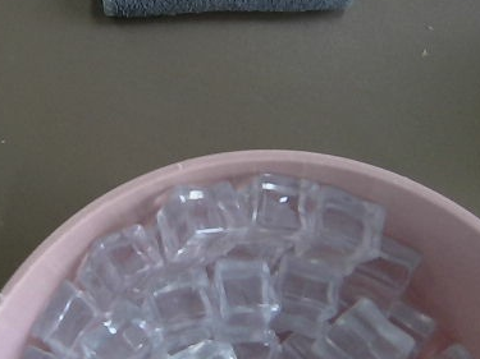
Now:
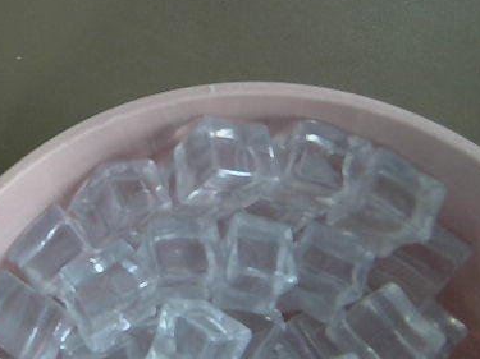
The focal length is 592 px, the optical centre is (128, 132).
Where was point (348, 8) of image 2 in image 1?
[285, 49]
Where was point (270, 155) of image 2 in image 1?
[237, 206]
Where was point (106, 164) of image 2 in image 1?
[102, 237]
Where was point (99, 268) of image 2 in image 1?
[113, 330]
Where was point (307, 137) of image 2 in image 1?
[264, 186]
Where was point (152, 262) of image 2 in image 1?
[156, 315]
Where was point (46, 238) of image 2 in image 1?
[63, 312]
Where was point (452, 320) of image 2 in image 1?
[420, 316]
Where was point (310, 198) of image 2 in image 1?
[277, 237]
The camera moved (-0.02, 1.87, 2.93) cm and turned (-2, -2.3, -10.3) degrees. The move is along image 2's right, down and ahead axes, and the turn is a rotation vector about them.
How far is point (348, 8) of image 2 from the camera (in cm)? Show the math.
Match in image 1: (285, 49)
Lens distortion: small
Without the rotation = (285, 49) rotated by (2, 2.3, 10.3) degrees = (326, 59)
Shift in y = 59 − 8 = 51 px
Pixels from centre = 59 − 132 = -73 px
Depth = (focal length × move down − pixels from centre × move ahead) ÷ shift = (592 × 1.87 − (-73) × 2.93) ÷ 51 = (1107.04 − (-213.89)) ÷ 51 = 1320.93 ÷ 51 = 25.9 cm
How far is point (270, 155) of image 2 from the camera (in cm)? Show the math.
Match in image 1: (237, 206)
Lens distortion: small
Without the rotation = (237, 206) rotated by (2, 2.3, 10.3) degrees = (248, 206)
Shift in y = 206 − 155 = 51 px
Pixels from centre = 206 − 132 = 74 px
Depth = (focal length × move down − pixels from centre × move ahead) ÷ shift = (592 × 1.87 − 74 × 2.93) ÷ 51 = (1107.04 − 216.82) ÷ 51 = 890.22 ÷ 51 = 17.5 cm
